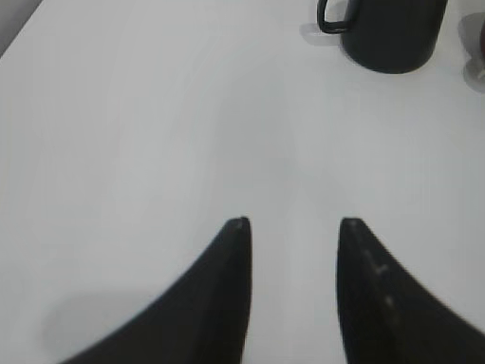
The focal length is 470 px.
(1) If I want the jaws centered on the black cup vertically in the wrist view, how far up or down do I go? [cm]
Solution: up 2.9
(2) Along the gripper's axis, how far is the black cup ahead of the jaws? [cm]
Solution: 28.1
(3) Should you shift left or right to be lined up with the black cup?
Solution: right
